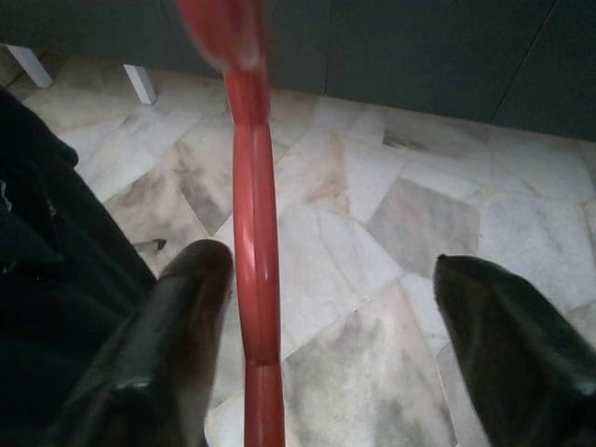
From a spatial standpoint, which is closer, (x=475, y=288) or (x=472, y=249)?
(x=475, y=288)

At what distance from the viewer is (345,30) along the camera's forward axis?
78.1 centimetres

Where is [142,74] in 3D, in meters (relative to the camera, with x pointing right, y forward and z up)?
(-0.489, 1.157, 0.455)

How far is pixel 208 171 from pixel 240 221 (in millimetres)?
1027

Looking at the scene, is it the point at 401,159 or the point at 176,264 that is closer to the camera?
the point at 176,264

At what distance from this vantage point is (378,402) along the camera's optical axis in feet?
2.500

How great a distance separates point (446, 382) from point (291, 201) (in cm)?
56.4

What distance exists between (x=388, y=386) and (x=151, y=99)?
1089mm

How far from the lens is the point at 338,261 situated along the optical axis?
932 millimetres

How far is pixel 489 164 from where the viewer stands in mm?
1086

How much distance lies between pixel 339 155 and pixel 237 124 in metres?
1.029

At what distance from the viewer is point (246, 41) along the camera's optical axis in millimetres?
82

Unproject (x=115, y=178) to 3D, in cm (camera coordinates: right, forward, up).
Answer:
(-53.5, 108.0, 12.8)

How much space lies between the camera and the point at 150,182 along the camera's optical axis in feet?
3.504

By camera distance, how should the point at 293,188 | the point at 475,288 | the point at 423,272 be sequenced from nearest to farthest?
the point at 475,288 < the point at 423,272 < the point at 293,188

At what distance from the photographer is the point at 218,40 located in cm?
8.0

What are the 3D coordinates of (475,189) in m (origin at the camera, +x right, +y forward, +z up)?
(0.476, 1.040, 0.092)

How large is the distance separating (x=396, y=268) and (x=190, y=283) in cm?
87.5

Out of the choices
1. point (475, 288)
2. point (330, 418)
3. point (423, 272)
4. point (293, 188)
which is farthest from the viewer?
point (293, 188)

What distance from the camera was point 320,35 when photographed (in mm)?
806

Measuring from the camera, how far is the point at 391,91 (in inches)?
34.37

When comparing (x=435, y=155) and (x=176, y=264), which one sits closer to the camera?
(x=176, y=264)

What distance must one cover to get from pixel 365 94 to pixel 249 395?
0.889m
